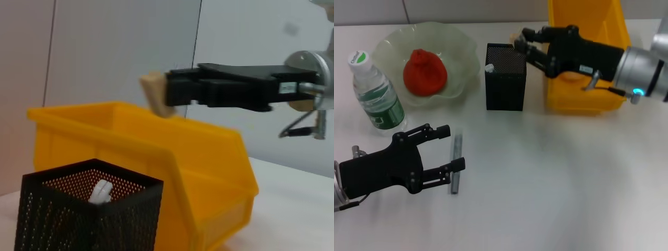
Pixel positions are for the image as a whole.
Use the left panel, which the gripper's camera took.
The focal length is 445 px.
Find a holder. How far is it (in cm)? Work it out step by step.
Pixel: (84, 211)
Edge pixels: (19, 204), (160, 204)
Size in the image = 160 − 19 = 141 px
Actual size ≈ 9.7 cm
Distance from the camera = focal length × actual size ÷ size in the image = 445 × 9.7 ÷ 141 = 30.6 cm
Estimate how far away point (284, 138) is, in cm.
90.4
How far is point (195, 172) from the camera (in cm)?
53.4
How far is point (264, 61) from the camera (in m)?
0.910
